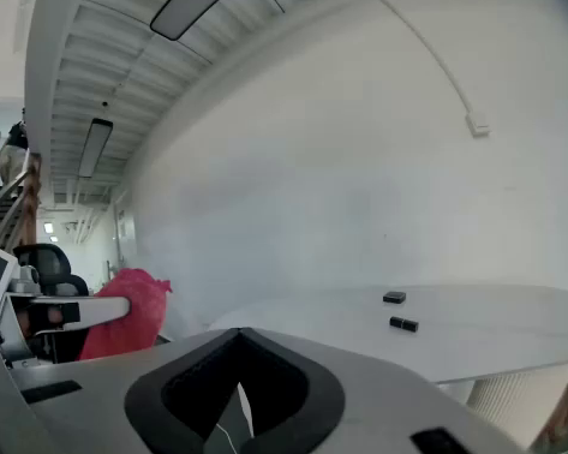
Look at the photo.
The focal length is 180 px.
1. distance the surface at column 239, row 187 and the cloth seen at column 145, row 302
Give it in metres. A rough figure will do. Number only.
0.90
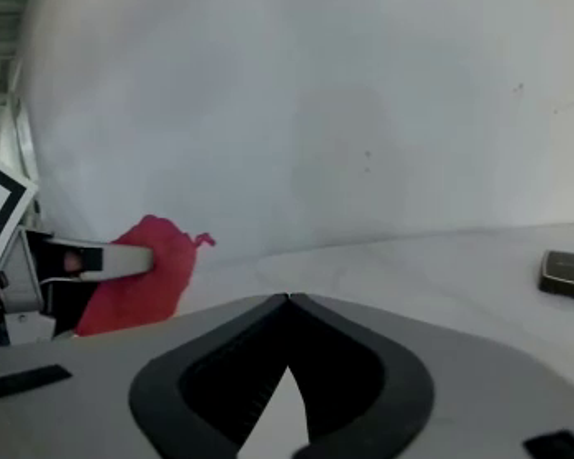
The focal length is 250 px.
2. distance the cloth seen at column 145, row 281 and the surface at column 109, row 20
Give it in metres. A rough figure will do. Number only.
0.79
